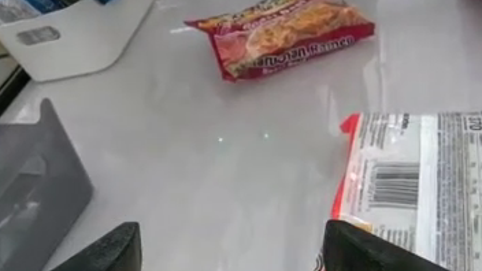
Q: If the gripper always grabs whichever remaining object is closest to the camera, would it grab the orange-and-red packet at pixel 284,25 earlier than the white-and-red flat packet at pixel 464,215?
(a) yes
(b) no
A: (b) no
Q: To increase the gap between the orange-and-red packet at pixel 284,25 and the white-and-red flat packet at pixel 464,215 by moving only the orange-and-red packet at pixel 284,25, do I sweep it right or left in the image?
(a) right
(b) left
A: (b) left
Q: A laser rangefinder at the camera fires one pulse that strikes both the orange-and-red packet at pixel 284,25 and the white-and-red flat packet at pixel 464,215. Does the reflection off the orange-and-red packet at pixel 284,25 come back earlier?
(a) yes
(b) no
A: (b) no
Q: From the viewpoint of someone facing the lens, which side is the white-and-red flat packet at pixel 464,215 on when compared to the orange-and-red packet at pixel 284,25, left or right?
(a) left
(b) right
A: (a) left
